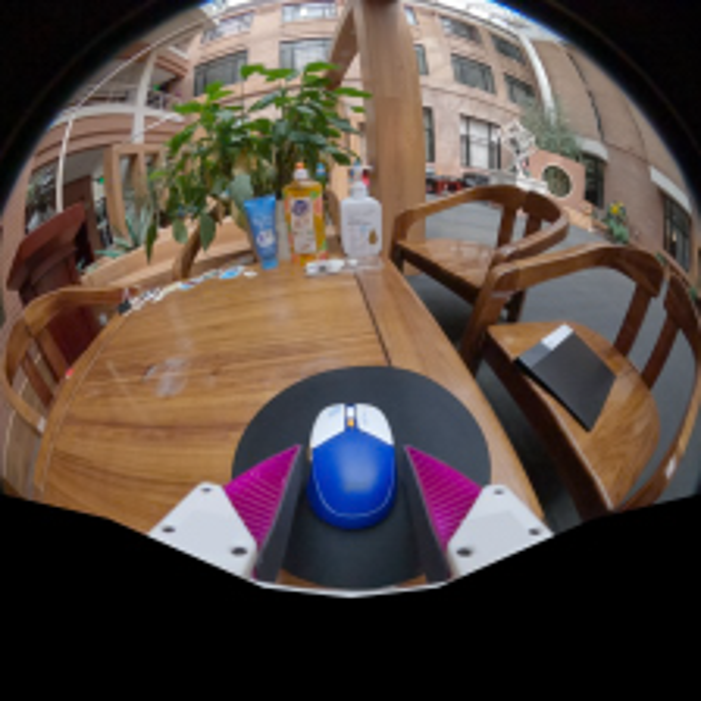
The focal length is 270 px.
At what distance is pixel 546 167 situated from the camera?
4536 millimetres

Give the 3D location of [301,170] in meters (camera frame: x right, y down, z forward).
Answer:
(-0.097, -0.354, 0.451)

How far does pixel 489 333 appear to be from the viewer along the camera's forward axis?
60.8 centimetres

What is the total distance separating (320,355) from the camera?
31.8 cm

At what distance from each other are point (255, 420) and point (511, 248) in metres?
0.811

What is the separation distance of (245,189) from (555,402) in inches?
37.46

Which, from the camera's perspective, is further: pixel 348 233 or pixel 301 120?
pixel 301 120

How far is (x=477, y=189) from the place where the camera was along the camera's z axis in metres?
1.134

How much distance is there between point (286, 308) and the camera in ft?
1.353

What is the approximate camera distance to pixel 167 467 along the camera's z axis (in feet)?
0.642

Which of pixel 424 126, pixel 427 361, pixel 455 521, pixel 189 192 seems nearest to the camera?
pixel 455 521

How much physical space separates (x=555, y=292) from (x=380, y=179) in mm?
1594

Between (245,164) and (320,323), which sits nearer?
(320,323)

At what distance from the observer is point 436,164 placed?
557.5cm

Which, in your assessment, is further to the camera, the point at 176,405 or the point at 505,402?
the point at 505,402

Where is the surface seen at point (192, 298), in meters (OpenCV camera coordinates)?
(-0.321, -0.103, 0.482)

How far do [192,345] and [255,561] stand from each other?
1.173ft

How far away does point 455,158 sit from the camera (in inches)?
215.01

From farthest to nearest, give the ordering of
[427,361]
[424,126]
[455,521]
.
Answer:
[424,126], [427,361], [455,521]

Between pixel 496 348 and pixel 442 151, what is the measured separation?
7.263m

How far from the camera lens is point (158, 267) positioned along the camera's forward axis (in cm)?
150.5

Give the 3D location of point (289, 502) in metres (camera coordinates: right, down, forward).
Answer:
(-0.029, 0.071, 0.111)

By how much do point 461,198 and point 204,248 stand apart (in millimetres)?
1214
